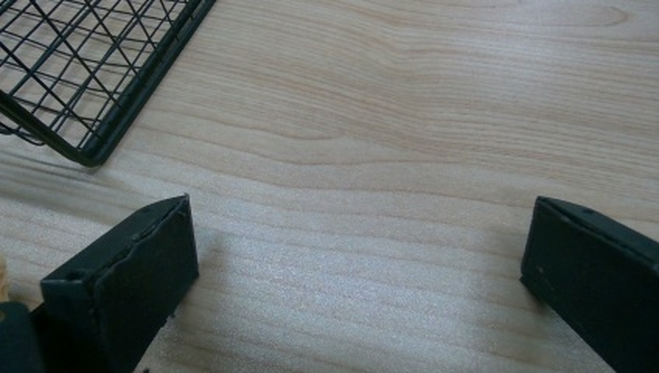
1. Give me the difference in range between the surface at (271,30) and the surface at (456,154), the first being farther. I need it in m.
0.028 meters
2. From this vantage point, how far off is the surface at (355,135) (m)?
0.116 meters
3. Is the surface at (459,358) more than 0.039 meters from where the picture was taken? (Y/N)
Y
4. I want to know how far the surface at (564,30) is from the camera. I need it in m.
0.140 meters
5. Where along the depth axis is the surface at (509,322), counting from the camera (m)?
0.089 meters
